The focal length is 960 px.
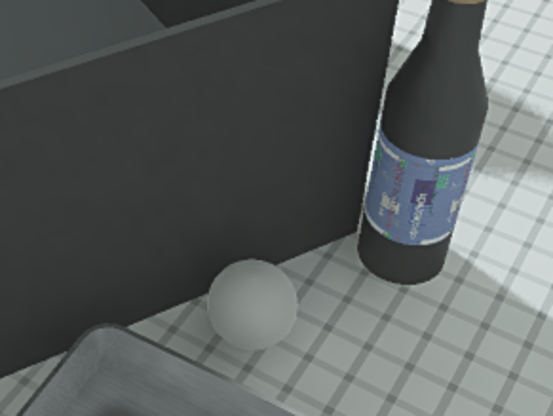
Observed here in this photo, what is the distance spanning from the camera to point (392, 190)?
2.022 feet

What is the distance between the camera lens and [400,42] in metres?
0.868

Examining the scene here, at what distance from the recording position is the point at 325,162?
62.7 cm

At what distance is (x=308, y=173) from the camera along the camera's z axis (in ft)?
2.050

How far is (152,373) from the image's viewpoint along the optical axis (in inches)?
23.00

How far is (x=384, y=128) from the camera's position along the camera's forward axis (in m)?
0.598

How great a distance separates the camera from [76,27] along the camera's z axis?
0.854m

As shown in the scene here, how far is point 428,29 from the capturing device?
55.1cm
